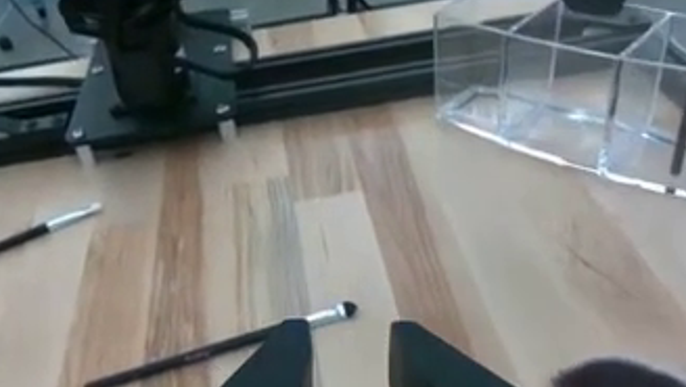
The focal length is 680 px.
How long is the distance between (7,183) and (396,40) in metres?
0.319

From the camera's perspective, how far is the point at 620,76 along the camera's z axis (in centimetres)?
39.6

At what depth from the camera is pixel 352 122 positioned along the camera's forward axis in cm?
49.8

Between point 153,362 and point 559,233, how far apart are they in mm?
229

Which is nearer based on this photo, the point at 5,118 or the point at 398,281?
the point at 398,281

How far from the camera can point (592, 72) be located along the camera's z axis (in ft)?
1.323

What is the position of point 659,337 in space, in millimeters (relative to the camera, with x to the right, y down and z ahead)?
(145, 67, 321)

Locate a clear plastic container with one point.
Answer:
(607, 86)

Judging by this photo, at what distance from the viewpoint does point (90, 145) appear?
0.475 metres

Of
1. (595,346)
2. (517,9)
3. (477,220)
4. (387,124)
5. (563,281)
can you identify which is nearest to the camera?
(595,346)

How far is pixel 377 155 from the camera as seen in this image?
46.3 cm

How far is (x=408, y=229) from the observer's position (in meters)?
0.397

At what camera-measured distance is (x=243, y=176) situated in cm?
45.5

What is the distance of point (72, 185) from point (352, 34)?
0.284m

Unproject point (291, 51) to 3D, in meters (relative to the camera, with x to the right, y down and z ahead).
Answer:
(-0.046, -0.124, 0.598)

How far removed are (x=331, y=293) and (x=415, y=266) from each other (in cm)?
4.8

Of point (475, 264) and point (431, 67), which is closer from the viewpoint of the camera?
point (475, 264)

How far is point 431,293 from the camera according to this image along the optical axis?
0.355m
